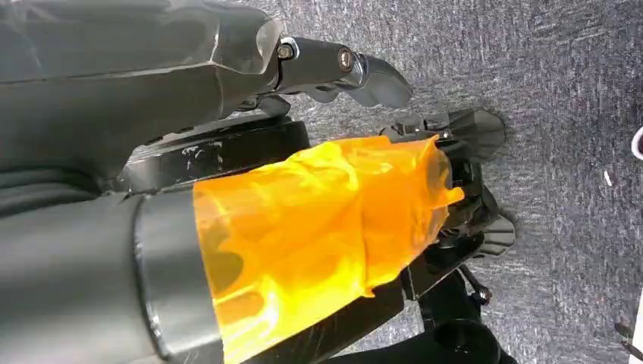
| pixel (x=468, y=236) distance from viewpoint | 21.3 cm |
| camera-to-pixel (x=552, y=52) distance | 43.6 cm |
| spatial distance pixel (x=552, y=52) to pixel (x=541, y=158) | 14.8 cm |
